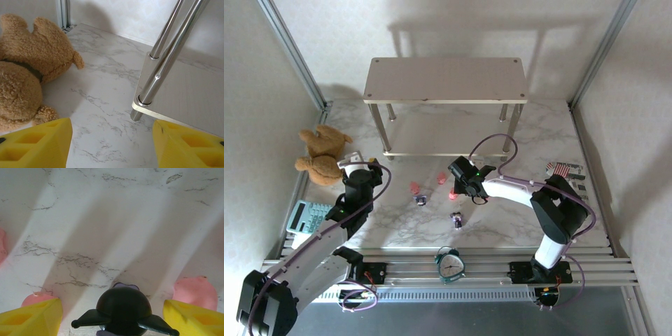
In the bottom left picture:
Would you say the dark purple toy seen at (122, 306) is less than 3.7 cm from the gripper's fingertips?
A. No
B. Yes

B

